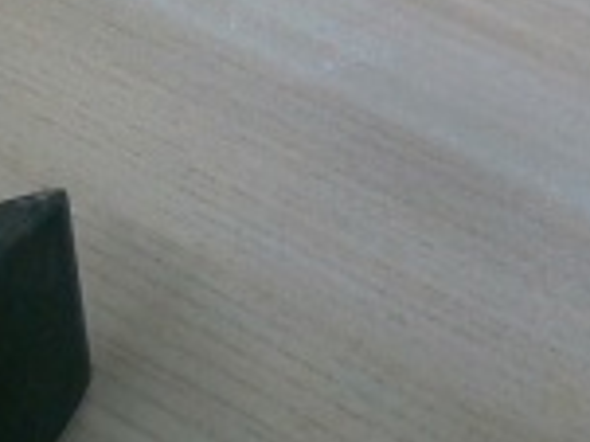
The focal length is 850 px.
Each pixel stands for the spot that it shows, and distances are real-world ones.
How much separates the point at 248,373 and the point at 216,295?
1.0cm

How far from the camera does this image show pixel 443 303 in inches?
3.96

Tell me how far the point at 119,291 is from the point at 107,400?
13 mm

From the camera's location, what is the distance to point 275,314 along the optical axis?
0.103 meters

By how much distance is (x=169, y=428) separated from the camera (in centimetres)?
9.9

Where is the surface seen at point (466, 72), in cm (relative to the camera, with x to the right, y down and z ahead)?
(2.3, -2.0, 11.2)

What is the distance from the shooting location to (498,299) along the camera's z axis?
0.327ft

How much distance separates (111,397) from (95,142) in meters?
0.034

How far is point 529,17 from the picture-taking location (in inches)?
4.51

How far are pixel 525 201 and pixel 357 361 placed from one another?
2.9 centimetres

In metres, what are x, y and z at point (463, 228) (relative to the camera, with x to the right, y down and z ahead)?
(0.021, 0.001, 0.104)

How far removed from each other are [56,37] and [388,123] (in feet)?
0.160

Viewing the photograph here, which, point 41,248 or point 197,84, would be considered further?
point 197,84

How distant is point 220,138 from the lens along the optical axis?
11.3 centimetres

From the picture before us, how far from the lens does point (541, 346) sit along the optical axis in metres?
0.097

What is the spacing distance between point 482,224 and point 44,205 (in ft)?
0.169

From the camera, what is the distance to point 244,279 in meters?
0.105

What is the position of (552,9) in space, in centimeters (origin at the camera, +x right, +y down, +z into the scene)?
(3.6, -3.0, 11.5)

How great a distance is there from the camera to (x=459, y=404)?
0.096 metres

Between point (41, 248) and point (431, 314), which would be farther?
point (431, 314)
